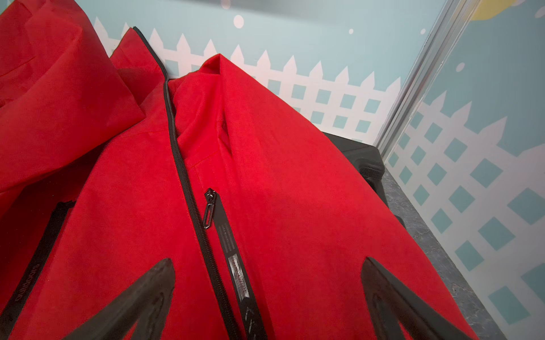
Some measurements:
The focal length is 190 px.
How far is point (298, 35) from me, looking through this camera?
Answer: 15.9 inches
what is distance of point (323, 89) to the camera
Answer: 18.0 inches
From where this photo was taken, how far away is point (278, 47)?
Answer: 16.5 inches
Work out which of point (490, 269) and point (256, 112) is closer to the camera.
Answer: point (256, 112)
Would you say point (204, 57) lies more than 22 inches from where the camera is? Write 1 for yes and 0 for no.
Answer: 0
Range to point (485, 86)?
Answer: 11.4 inches
